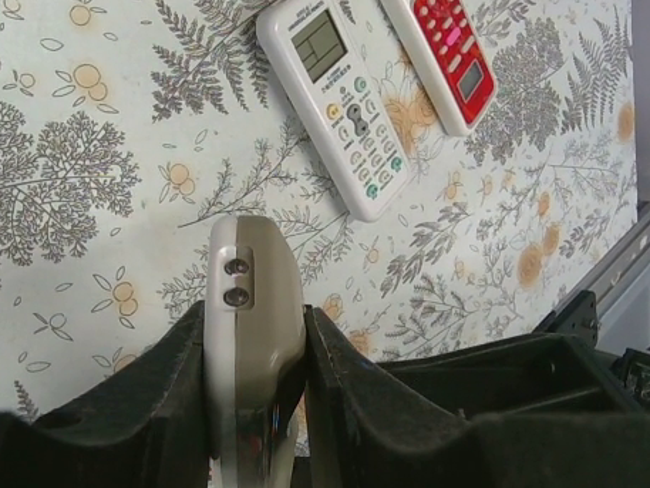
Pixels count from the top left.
**what is distance of the beige remote at 253,329 to the camera
No need to be exact.**
11 centimeters

**what is distance of point 326,271 to the camera
No need to be exact.**
34 centimeters

**what is distance of the red-faced remote at 444,26 to the camera
No need to be exact.**
35 centimeters

**what is distance of point 438,300 to the camera
No need to be exact.**
42 centimeters

**what is distance of the slim white remote control at 333,94 to the camera
No need to be exact.**
29 centimeters

**what is distance of point 71,135 to the camera
No need to be exact.**
22 centimeters

**What's the camera depth reading for point 622,255? No need to be exact.**
65 centimeters

